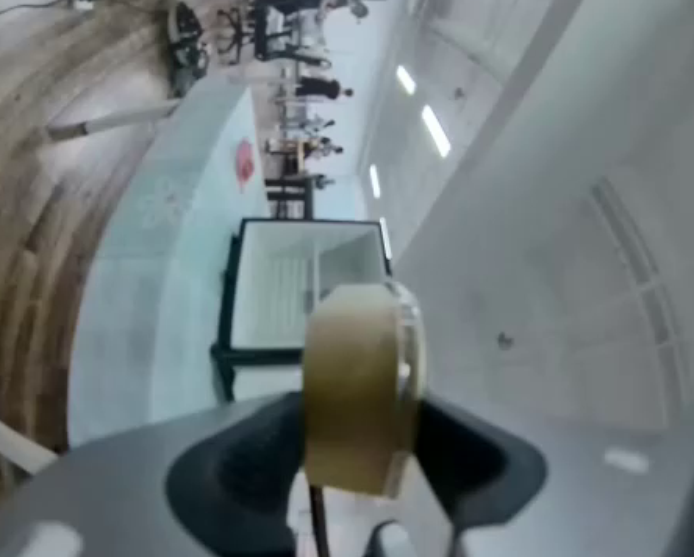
(1) Give the depth of the container at <360, 384> relative to the camera. Answer in a sentence.
Solution: It's 8.7 cm away.
(2) Ranking the open fridge at <299, 287> and pixel <565, 298> by distance from the camera, which comes out farther? Answer in a sentence.
Solution: That would be pixel <565, 298>.
(3) Is pixel <391, 459> further away from the camera than pixel <475, 180>?
Solution: no
(4) Depth check: which is nearer the camera, pixel <525, 190> or pixel <407, 337>? Answer in a sentence.
Solution: The closer one is pixel <407, 337>.
(5) What's the depth of pixel <308, 262> in this frame? Tell me briefly.
Solution: Somewhere near 87.3 cm.
(6) Q: distance between the open fridge at <299, 287> and pixel <558, 143>? Tell me briefly.
Solution: Somewhere around 192.9 cm.
